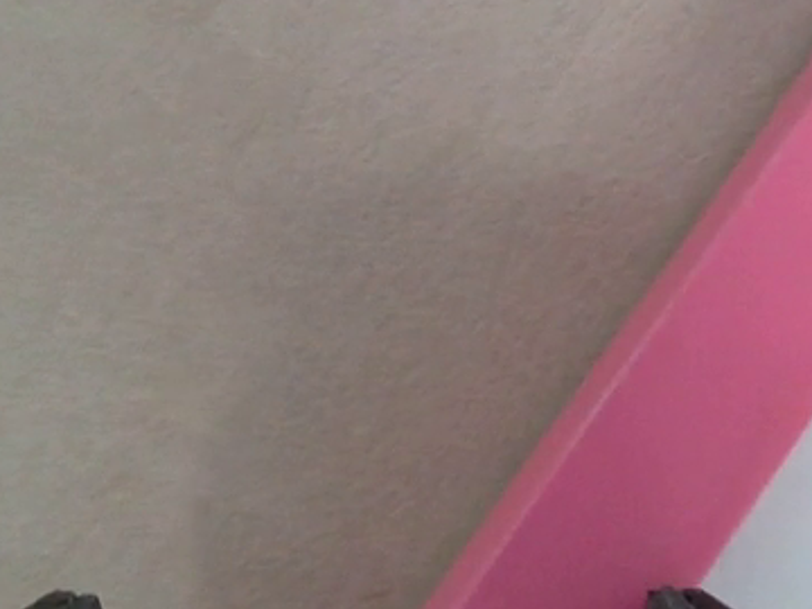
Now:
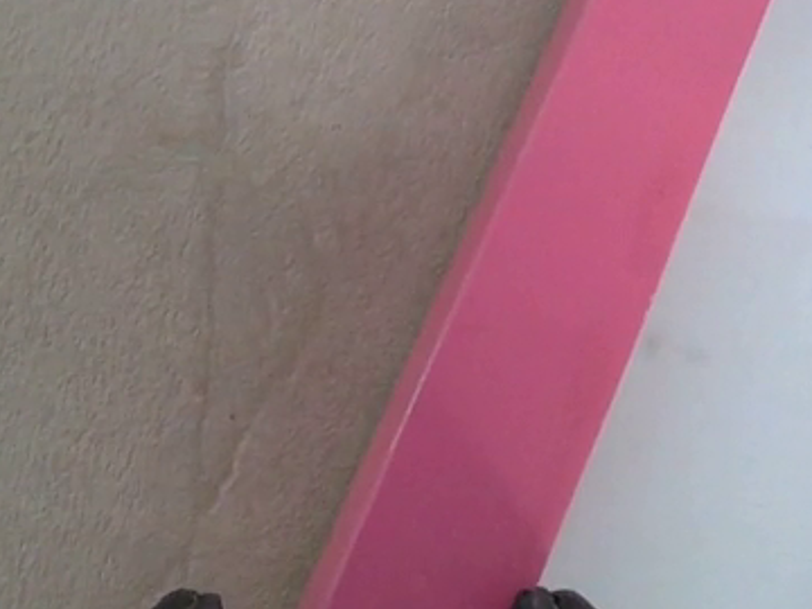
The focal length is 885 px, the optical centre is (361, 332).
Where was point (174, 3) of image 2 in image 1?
[729, 94]
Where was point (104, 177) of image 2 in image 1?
[650, 249]
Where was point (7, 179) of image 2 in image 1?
[562, 240]
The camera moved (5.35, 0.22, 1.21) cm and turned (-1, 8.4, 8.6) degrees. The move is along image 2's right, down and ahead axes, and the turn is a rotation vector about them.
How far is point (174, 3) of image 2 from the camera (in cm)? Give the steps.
In image 1: (729, 94)
Lens distortion: small
Without the rotation = (729, 94) rotated by (1, -8.4, -8.6) degrees = (548, 48)
Shift in x = 548 − 174 = 374 px
Pixels from centre = 548 − 361 = 187 px
Depth = (focal length × move right − pixels from centre × move ahead) / shift = (885 × 5.35 − 187 × 1.21) / 374 = (4734.75 − 226.27) / 374 = 4508.48 / 374 = 12.1 cm
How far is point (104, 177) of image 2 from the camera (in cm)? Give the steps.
In image 1: (650, 249)
Lens distortion: small
Without the rotation = (650, 249) rotated by (1, -8.4, -8.6) degrees = (497, 205)
Shift in x = 497 − 104 = 393 px
Pixels from centre = 497 − 361 = 136 px
Depth = (focal length × move right − pixels from centre × move ahead) / shift = (885 × 5.35 − 136 × 1.21) / 393 = (4734.75 − 164.56) / 393 = 4570.19 / 393 = 11.6 cm
